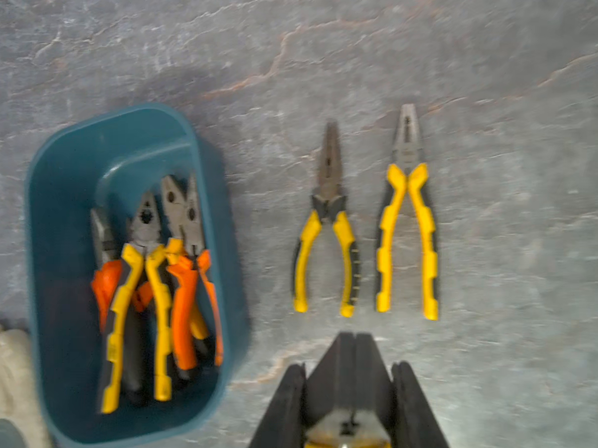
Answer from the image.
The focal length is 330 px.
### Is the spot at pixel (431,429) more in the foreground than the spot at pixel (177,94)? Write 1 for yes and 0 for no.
1

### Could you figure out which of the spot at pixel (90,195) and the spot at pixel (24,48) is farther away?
spot at pixel (24,48)

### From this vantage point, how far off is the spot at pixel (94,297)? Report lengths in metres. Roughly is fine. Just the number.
0.35

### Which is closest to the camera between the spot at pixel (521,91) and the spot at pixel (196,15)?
spot at pixel (521,91)

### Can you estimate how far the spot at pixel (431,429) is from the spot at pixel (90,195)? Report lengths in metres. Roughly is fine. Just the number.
0.38

